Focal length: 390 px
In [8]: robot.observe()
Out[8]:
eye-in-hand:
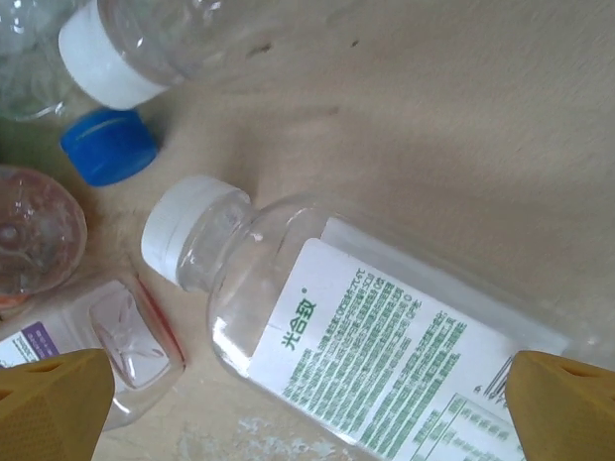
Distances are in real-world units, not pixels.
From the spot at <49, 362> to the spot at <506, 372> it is 4.3 inches.
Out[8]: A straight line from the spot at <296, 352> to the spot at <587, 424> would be 2.8 inches long.
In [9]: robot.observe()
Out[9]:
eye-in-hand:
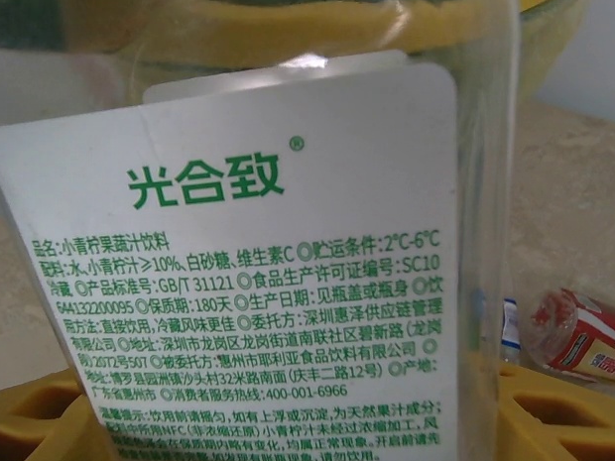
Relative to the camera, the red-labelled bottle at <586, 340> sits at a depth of 11.2 inches.
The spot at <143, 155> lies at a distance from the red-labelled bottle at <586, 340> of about 13.3 inches.
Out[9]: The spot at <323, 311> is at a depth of 2.0 inches.
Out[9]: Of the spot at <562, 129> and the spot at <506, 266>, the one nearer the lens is the spot at <506, 266>.
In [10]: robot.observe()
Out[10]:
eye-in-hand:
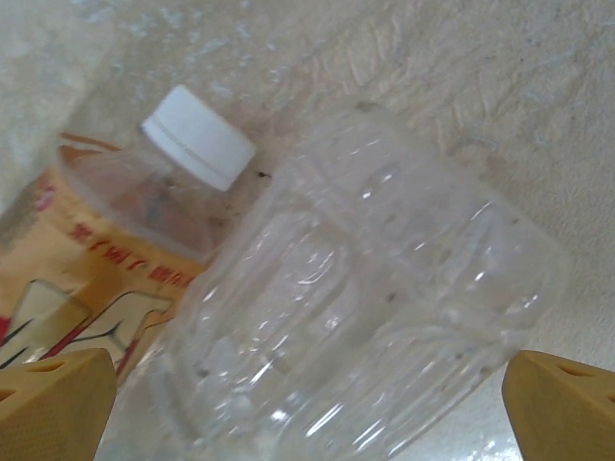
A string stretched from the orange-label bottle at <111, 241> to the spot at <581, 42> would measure 4.9 inches.
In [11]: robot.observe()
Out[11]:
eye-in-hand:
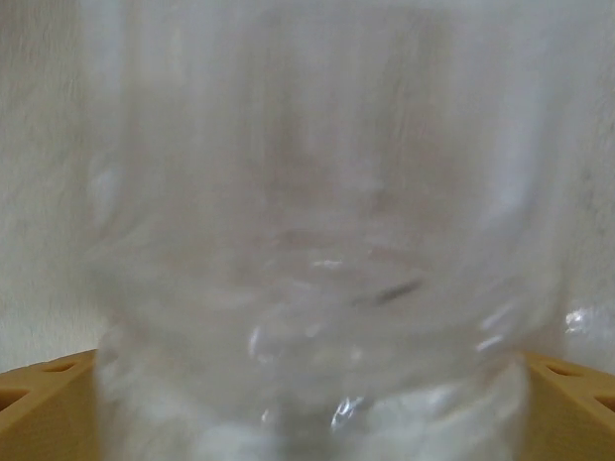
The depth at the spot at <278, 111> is 3.5 inches.
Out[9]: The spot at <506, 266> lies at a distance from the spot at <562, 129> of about 9.3 inches.
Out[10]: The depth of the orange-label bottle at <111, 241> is 3.7 inches.
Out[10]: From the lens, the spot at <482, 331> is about 4.4 inches away.
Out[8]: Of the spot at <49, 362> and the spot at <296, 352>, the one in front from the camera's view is the spot at <49, 362>.
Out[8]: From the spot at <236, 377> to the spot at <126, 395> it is 1.9 inches.
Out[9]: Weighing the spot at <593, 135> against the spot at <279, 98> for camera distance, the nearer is the spot at <279, 98>.
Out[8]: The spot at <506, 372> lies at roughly 4.0 inches from the camera.
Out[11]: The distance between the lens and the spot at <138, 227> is 4.0 inches.
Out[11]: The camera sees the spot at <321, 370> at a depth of 4.0 inches.
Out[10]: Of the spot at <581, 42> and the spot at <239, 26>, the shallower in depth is the spot at <581, 42>.
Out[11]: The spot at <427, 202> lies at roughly 3.5 inches from the camera.
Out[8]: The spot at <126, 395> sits 6.7 inches from the camera.
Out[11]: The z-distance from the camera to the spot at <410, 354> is 3.9 inches.
